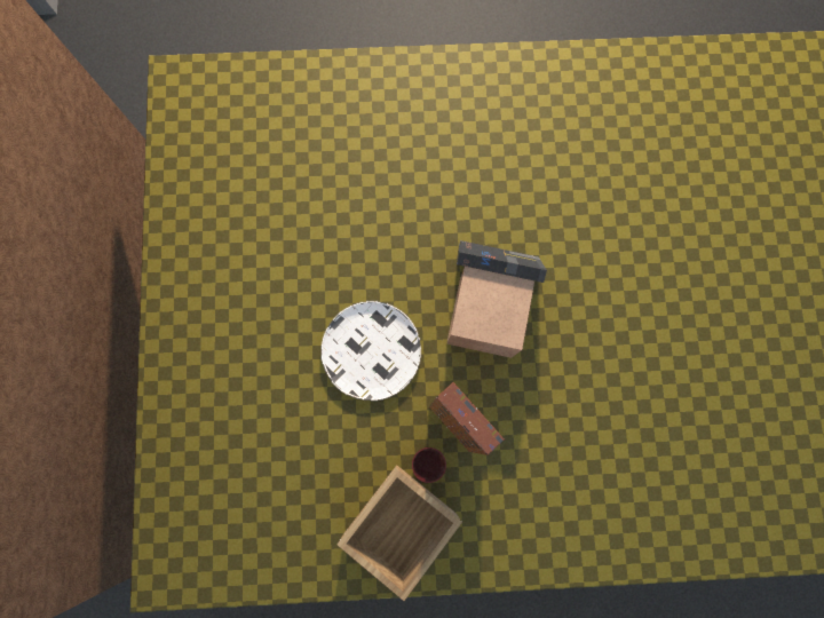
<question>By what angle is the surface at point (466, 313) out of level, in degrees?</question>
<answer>0</answer>
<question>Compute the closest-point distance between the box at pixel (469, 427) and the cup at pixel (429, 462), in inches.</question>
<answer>1.4</answer>
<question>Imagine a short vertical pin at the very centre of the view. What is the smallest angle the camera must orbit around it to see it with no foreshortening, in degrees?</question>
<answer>79</answer>
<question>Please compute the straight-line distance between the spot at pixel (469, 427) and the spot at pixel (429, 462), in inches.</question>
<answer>9.3</answer>
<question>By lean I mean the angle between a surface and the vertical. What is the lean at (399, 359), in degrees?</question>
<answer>90</answer>
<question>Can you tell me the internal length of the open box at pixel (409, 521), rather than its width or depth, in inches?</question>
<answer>4.4</answer>
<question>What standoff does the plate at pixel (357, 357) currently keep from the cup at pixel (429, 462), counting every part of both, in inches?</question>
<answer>3.8</answer>
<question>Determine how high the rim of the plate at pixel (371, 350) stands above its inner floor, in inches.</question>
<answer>0.4</answer>
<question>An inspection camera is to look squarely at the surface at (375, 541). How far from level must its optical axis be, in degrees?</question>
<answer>89</answer>
